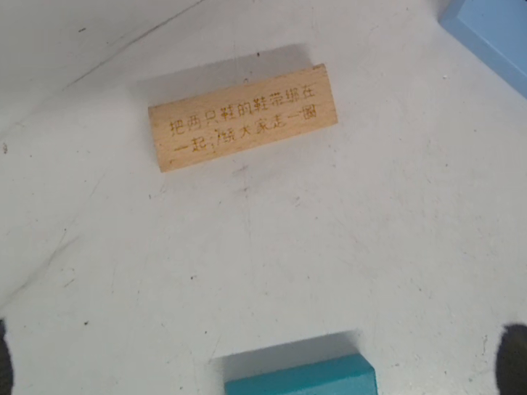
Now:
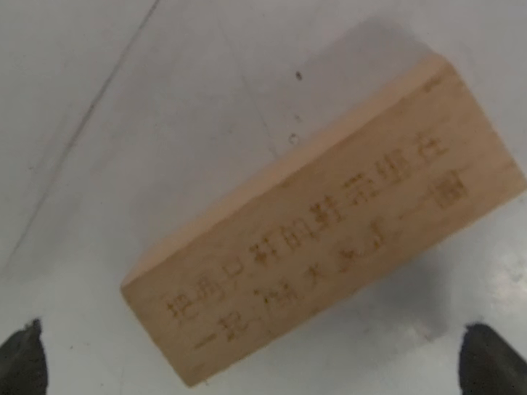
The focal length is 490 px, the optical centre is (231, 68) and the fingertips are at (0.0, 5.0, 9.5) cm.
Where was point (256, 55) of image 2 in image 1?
[243, 37]
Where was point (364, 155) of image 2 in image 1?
[282, 85]
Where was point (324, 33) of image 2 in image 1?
[275, 41]
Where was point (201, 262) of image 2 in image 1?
[195, 107]
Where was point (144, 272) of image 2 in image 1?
[164, 103]
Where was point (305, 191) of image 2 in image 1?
[254, 91]
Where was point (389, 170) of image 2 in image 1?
[290, 95]
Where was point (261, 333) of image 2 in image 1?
[210, 152]
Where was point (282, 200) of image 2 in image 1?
[242, 92]
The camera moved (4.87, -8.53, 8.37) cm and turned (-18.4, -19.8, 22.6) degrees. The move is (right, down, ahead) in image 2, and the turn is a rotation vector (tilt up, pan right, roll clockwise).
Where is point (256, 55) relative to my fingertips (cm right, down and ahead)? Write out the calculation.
In image 1: (243, 37)
Lens distortion: small
Without the rotation = (243, 37) rotated by (18.4, 19.8, -22.6) degrees = (376, -175)
Shift in y = -175 − 55 = -230 px
Pixels from centre = -175 − 68 = -243 px
Depth = (focal length × move down − pixels from centre × move ahead) ÷ shift = (490 × (-8.53) − (-243) × 8.37) ÷ (-230) = (-4179.7 − (-2033.91)) ÷ (-230) = -2145.79 ÷ (-230) = 9.3 cm
Right of the camera = (x − centre x) × depth ÷ focal length = (256 − 231) × 9.3 ÷ 490 = 0.5 cm
Down from the camera = (y − centre y) × depth ÷ focal length = (55 − 68) × 9.3 ÷ 490 = -0.2 cm
Offset = (right, down, depth) − fingertips = (0.5, -0.2, 9.3) − (0.0, 5.0, 9.5) = (0.5, -5.2, -0.2) cm
Between the fingers? no
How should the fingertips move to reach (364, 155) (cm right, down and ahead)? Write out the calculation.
In image 1: (282, 85)
Lens distortion: small
Without the rotation = (282, 85) rotated by (18.4, 19.8, -22.6) degrees = (440, -143)
Shift in y = -143 − 155 = -298 px
Pixels from centre = -143 − 68 = -211 px
Depth = (focal length × move down − pixels from centre × move ahead) ÷ shift = (490 × (-8.53) − (-211) × 8.37) ÷ (-298) = (-4179.7 − (-1766.07)) ÷ (-298) = -2413.63 ÷ (-298) = 8.1 cm
Right of the camera = (x − centre x) × depth ÷ focal length = (364 − 231) × 8.1 ÷ 490 = 2.2 cm
Down from the camera = (y − centre y) × depth ÷ focal length = (155 − 68) × 8.1 ÷ 490 = 1.4 cm
Offset = (right, down, depth) − fingertips = (2.2, 1.4, 8.1) − (0.0, 5.0, 9.5) = (2.2, -3.6, -1.4) cm
Between the fingers? no
